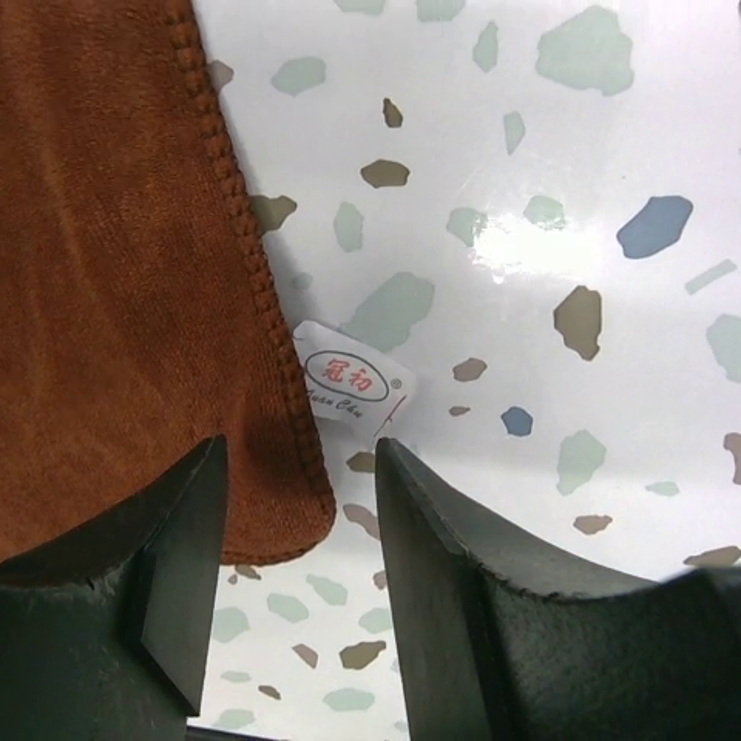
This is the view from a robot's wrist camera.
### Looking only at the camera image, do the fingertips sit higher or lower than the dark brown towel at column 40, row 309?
Lower

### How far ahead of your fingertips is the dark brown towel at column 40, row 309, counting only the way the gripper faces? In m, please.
0.034 m

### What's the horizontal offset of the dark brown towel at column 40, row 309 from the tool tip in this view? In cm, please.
Left by 6.8 cm

